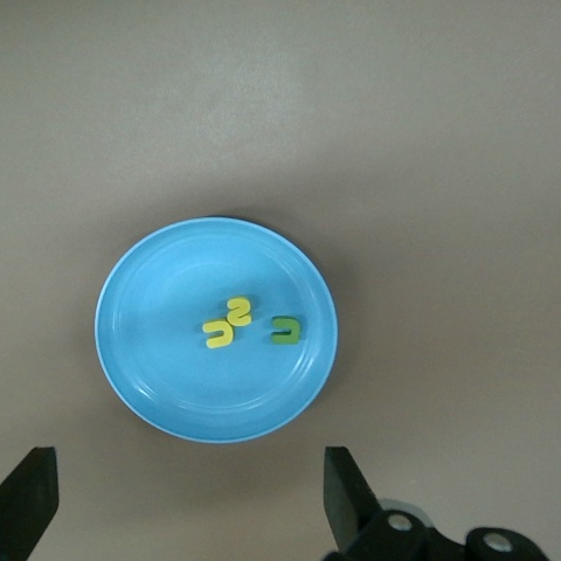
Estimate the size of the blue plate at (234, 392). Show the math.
Real size ≈ 19.5 cm
Edges: (95, 330), (337, 330)
Size in the image = 337 − 95 = 242 px
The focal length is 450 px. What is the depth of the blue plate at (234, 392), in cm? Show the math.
Depth = focal length × real size / size in the image = 450 × 19.5 / 242 = 36.3 cm
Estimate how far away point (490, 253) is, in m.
0.366
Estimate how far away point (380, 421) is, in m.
0.411
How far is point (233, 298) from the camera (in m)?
0.377
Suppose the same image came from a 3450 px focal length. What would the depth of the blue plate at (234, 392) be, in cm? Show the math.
Depth = focal length × real size / size in the image = 3450 × 19.5 / 242 = 278.0 cm
